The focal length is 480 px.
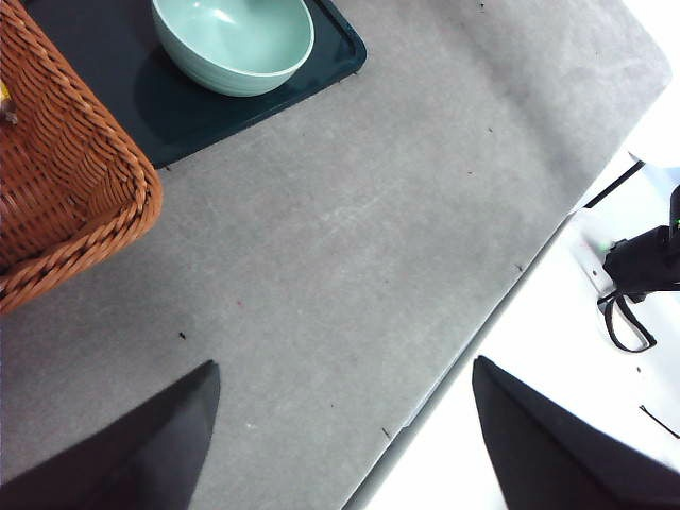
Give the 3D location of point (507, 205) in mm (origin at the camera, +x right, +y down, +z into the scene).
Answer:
(164, -52, 499)

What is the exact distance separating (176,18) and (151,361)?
27.4 centimetres

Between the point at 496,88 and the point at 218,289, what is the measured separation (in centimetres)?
41.3

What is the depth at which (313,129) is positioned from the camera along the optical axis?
1.392 feet

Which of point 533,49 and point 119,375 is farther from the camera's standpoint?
point 533,49

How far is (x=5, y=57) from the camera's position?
11.12 inches

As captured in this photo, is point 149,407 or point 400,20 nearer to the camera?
point 149,407

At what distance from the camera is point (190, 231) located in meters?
0.340

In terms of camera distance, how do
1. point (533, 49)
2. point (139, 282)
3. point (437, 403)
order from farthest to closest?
point (533, 49) → point (437, 403) → point (139, 282)

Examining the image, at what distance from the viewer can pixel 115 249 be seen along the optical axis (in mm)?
255

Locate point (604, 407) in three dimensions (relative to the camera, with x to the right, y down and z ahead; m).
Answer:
(0.239, 0.142, 0.454)

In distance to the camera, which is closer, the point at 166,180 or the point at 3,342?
the point at 3,342

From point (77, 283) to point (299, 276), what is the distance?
14.5 cm

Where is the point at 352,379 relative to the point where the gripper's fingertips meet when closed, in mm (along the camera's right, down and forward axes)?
(2, 61, 230)

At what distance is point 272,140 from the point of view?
400 millimetres

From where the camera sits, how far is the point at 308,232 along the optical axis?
1.254 feet

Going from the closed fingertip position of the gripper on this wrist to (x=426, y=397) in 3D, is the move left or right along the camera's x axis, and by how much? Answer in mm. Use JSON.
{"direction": "right", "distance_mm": 61}

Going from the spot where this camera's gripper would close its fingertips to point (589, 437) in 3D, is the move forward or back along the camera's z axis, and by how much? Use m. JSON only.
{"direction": "back", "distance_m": 0.041}

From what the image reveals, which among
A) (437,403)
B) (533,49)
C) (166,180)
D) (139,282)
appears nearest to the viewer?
(139,282)

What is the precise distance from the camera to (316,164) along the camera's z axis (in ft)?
1.348

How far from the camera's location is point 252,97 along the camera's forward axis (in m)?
0.404

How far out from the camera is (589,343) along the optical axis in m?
0.475

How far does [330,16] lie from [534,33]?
323mm

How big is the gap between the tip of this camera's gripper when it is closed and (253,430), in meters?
0.214

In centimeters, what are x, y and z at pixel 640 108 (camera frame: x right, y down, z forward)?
(42.5, -21.4, 70.6)

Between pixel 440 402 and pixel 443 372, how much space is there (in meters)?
0.024
